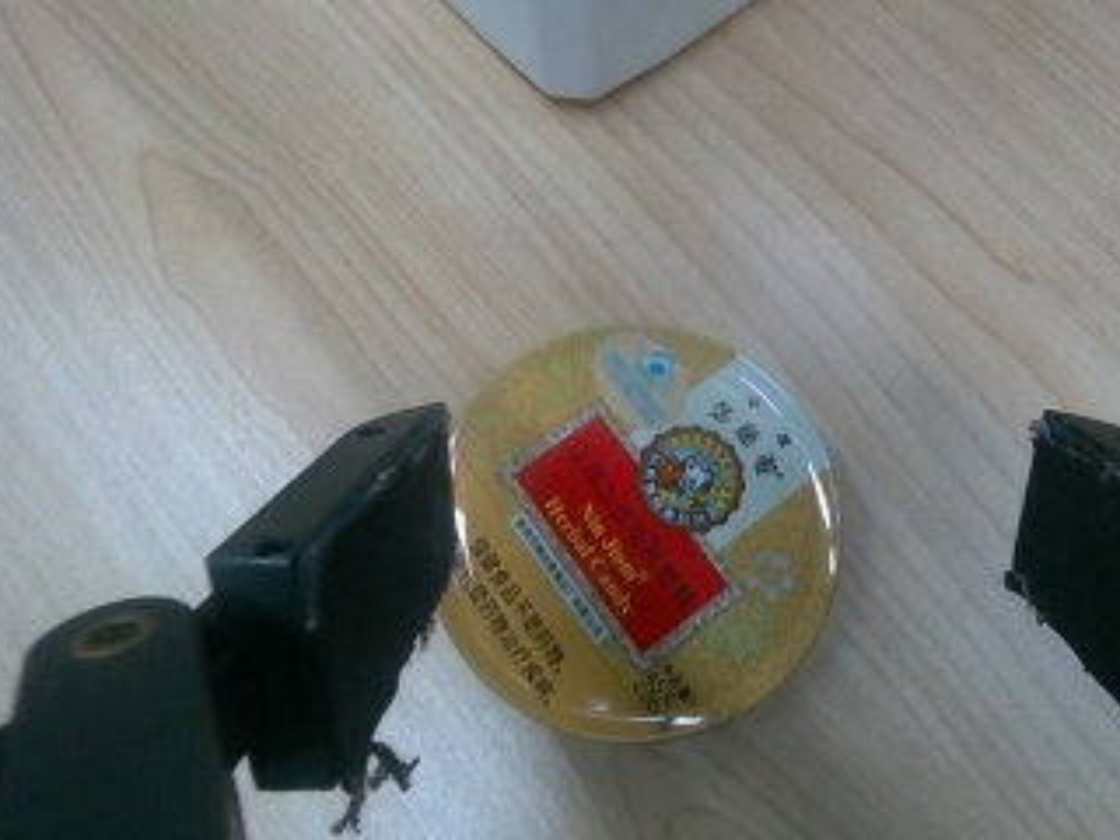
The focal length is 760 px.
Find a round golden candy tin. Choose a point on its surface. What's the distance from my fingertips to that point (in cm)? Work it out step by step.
Where the fingertips would meet: pixel (720, 463), depth ≈ 11.2 cm
Round golden candy tin: pixel (645, 526), depth ≈ 12.6 cm
Forward = object depth - fingertip depth = 12.6 - 11.2 = 1.4 cm
Right of the fingertips ≈ -1.1 cm
Down from the fingertips ≈ 1.1 cm
Total distance = sqrt(forward^2 + right^2 + down^2) = sqrt(1.4^2 + (-1.1)^2 + 1.1^2) = 2.1 cm
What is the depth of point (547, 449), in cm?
12.8
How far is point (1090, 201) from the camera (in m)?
0.174
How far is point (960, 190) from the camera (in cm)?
17.3
